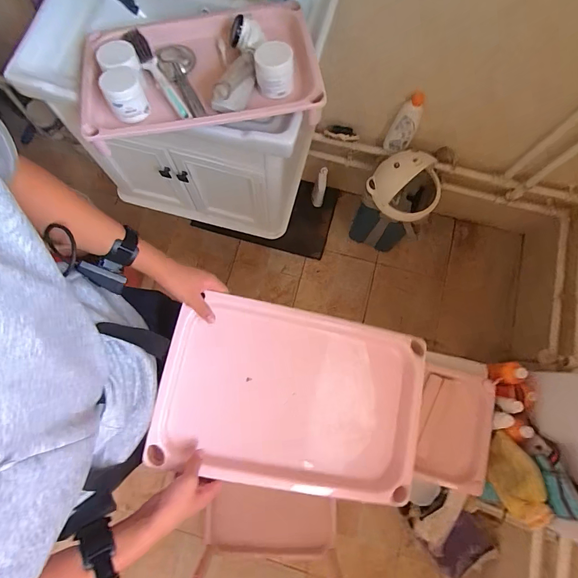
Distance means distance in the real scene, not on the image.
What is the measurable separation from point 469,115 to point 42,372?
49.07 inches

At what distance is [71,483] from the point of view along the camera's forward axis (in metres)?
0.299

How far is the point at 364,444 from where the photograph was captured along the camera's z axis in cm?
62.5

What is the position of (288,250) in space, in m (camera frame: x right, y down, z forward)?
(-0.006, -0.170, 1.547)

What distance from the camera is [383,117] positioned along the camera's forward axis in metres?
1.139

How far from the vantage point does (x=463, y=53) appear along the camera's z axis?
3.054 feet

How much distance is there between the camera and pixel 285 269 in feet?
4.929

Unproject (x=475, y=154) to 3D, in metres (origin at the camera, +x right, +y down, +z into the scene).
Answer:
(0.606, -0.439, 1.159)

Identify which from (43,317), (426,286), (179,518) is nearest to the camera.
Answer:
(43,317)

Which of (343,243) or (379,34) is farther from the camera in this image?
(343,243)

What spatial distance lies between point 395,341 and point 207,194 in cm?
68.0

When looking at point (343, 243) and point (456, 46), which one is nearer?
point (456, 46)

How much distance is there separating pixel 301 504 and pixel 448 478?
84.0 centimetres

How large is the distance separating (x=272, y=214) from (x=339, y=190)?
55.6 cm

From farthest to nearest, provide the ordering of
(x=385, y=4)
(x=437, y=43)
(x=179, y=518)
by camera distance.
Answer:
1. (x=437, y=43)
2. (x=385, y=4)
3. (x=179, y=518)

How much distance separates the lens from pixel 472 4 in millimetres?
810

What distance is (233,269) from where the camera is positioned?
154.5 cm

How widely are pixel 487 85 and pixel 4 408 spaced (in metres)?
1.247

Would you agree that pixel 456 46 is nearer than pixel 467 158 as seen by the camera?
Yes

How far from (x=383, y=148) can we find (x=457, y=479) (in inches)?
39.59

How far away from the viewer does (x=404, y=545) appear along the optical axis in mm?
1285

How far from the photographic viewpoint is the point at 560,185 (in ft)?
3.979

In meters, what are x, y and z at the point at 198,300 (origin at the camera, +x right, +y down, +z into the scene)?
(-0.148, 0.018, 0.565)
